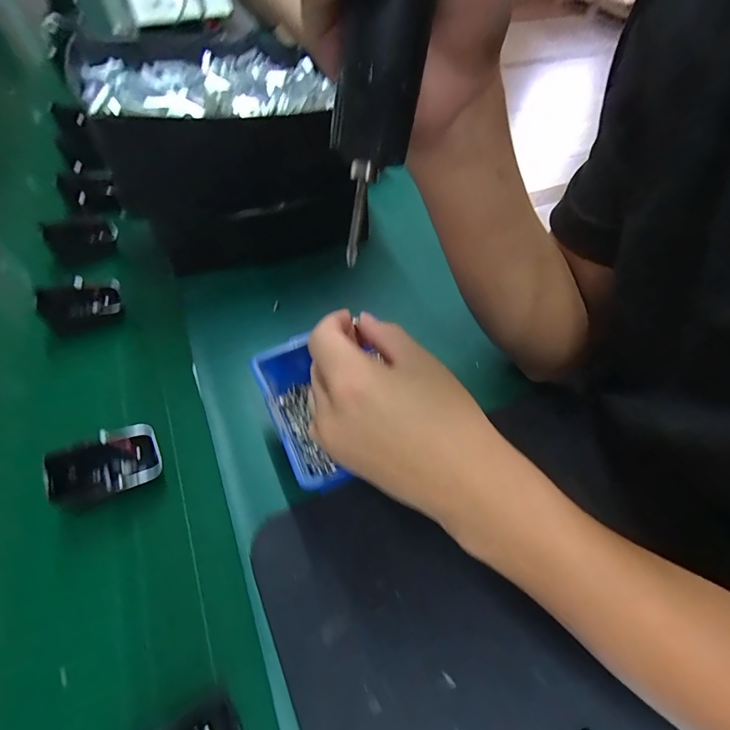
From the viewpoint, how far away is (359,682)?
0.226 metres

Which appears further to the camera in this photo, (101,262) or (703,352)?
(101,262)

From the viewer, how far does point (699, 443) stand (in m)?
0.226

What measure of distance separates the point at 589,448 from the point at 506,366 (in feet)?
0.371

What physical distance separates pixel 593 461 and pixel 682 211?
0.165 meters

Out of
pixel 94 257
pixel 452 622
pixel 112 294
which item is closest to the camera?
pixel 452 622

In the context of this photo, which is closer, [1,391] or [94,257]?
[94,257]

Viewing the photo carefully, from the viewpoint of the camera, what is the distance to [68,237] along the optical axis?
43.7cm

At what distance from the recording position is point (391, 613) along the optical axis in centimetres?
24.5

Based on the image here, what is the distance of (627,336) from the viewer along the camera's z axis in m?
0.265

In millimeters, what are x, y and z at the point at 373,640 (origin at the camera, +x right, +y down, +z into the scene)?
(5, 167, 238)

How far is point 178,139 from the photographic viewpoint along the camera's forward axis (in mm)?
299

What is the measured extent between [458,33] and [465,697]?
1.086ft

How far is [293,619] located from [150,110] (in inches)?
16.51

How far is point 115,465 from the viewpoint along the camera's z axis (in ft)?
0.987

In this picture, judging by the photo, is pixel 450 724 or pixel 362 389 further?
pixel 450 724

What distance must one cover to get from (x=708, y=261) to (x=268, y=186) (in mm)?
324

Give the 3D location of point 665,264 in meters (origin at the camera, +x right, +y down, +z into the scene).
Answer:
(0.174, -0.058, 0.226)

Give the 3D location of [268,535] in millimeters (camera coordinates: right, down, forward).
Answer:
(-67, 119, 272)

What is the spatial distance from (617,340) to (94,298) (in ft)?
1.534

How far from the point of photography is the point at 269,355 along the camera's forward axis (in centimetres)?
29.5

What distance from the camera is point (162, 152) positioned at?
0.988ft

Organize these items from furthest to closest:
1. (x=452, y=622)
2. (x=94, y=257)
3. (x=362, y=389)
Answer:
(x=94, y=257) > (x=452, y=622) > (x=362, y=389)
